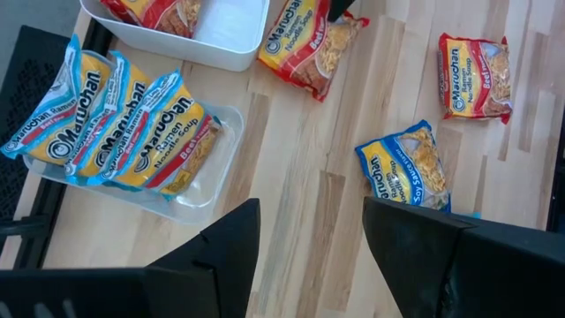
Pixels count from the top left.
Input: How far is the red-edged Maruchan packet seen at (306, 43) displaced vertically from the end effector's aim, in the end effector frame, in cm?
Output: 7.4 cm up
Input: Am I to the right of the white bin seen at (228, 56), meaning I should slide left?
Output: yes
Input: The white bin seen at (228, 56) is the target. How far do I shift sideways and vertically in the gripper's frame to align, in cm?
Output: 7.9 cm left; 5.8 cm up
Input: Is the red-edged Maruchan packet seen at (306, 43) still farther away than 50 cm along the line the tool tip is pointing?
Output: no
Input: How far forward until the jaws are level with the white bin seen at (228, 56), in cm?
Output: about 26.4 cm
